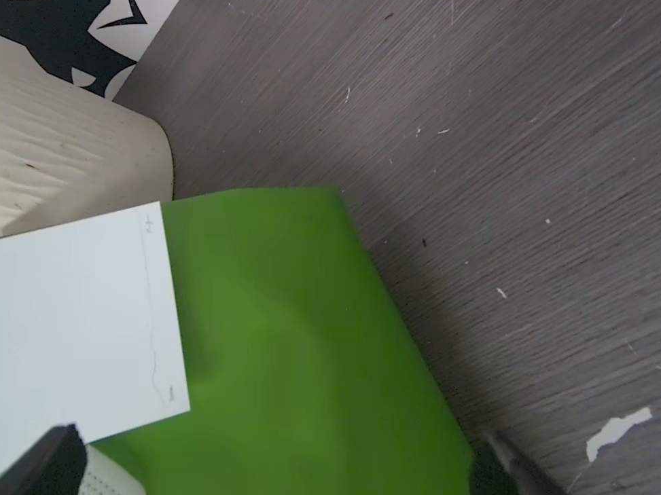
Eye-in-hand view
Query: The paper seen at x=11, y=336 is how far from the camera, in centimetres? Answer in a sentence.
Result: It's 17.9 centimetres away.
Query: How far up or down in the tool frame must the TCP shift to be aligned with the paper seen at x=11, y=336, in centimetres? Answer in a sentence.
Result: Move 4.0 centimetres down.
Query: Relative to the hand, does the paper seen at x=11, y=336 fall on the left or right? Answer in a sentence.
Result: Pretty sure it's left.
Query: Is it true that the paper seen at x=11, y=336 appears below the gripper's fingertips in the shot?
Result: No.
